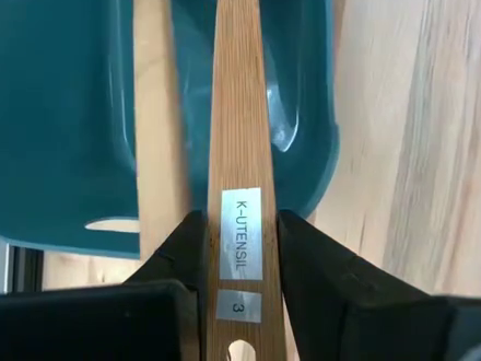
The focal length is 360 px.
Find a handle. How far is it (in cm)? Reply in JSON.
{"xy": [161, 160], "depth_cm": 14.2}
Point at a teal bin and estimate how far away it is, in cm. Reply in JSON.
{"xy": [37, 37], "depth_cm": 22.3}
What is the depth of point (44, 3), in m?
0.227
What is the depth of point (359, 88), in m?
0.216
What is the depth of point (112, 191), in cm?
22.9
